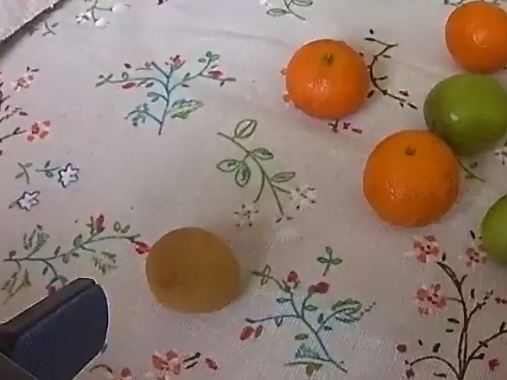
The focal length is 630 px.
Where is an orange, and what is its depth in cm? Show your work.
Position in the image: (412, 179)
Edge pixels: (363, 179), (460, 179)
Size in pixels = 460 - 363 = 97 px
Physical size ≈ 3.3 cm
Depth = focal length * physical size / size in pixels = 630 * 3.3 / 97 = 21.4 cm
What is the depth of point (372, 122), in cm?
25.3
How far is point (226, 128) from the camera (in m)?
0.25
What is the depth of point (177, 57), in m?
0.27
